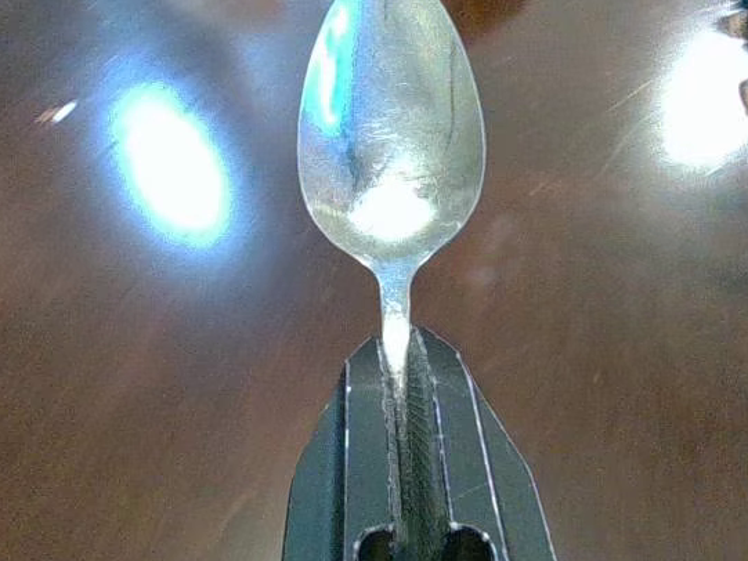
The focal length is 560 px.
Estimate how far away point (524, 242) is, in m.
0.210
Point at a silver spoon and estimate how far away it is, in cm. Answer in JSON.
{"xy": [390, 130], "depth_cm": 11.2}
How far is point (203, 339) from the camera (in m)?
0.201
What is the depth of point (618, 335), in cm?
17.9
